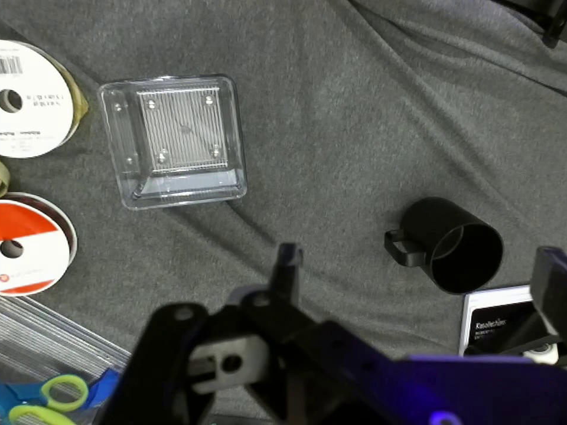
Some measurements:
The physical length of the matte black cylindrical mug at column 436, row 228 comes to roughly 12.6 cm.
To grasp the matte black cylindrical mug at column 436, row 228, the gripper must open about 8.3 cm.
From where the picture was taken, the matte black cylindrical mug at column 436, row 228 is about 46.8 cm away.
